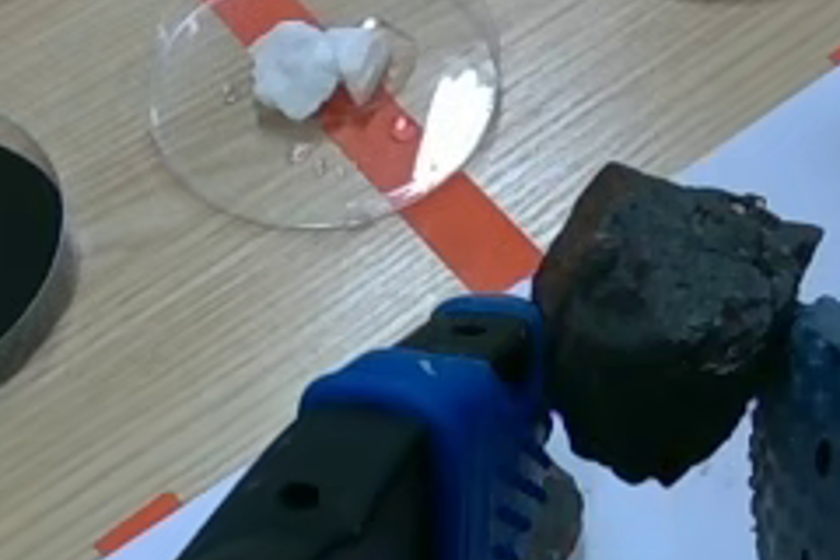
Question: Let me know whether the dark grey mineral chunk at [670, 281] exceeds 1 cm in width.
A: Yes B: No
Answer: A

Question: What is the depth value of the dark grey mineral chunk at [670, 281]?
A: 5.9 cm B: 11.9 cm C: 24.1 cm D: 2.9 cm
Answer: B

